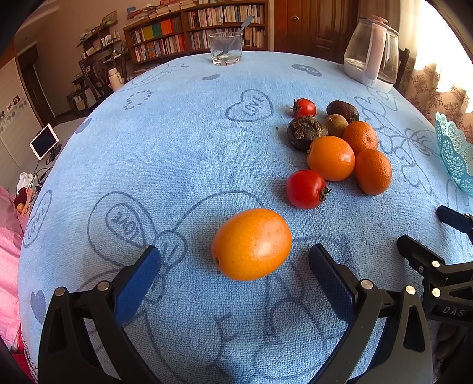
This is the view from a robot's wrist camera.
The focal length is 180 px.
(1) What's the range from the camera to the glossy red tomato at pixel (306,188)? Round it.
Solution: around 11 cm
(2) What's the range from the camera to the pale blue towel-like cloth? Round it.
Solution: around 17 cm
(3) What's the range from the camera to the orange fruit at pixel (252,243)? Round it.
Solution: around 8 cm
